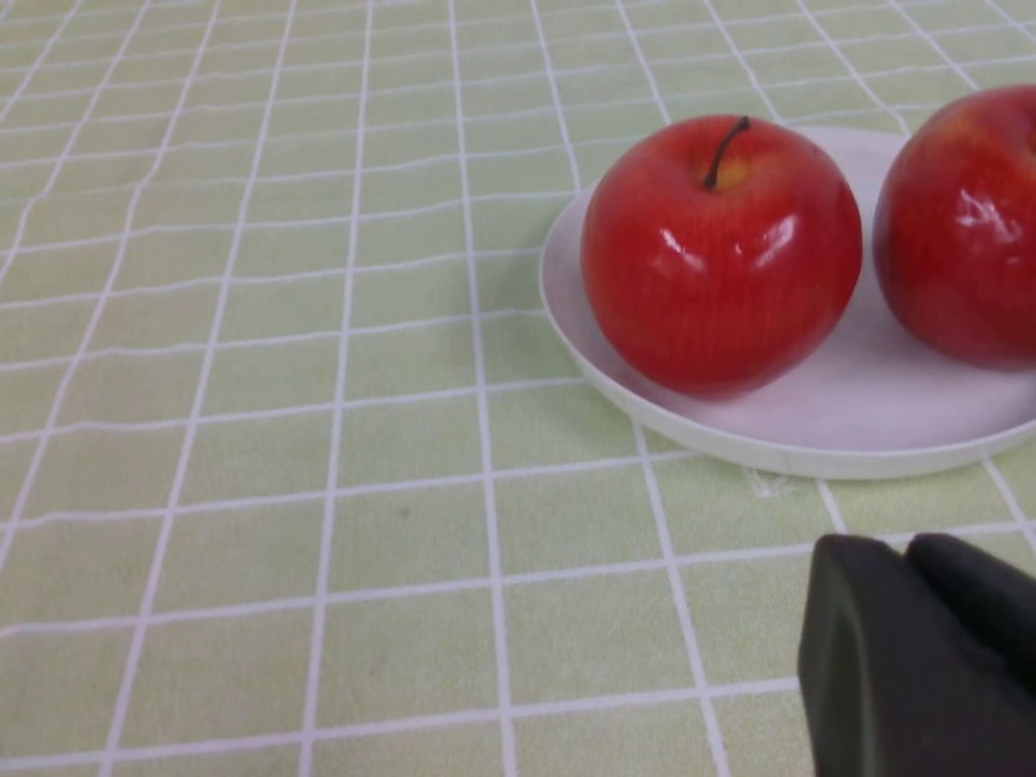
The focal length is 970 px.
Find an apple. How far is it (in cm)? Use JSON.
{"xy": [721, 253], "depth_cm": 26.2}
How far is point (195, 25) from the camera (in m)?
0.599
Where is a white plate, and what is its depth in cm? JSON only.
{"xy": [840, 431], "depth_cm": 29.7}
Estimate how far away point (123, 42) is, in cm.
58.7
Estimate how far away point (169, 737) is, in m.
0.243
